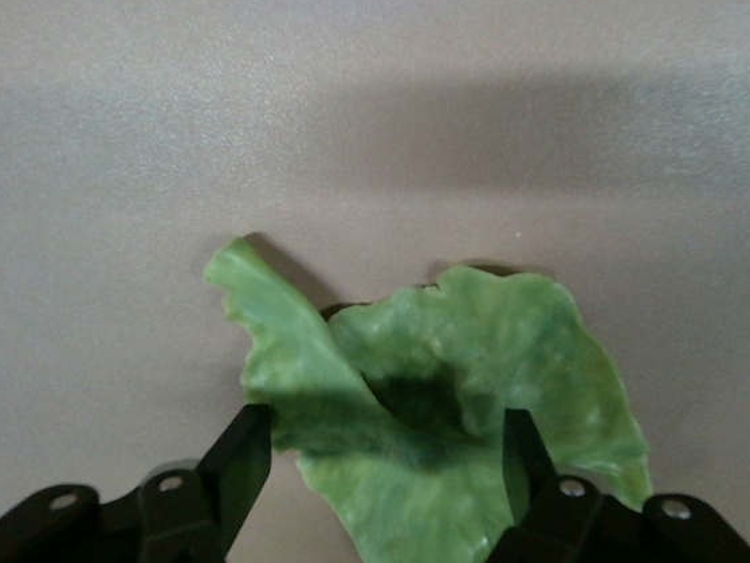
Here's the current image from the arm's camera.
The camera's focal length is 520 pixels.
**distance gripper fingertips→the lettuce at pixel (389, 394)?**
2.0 cm.

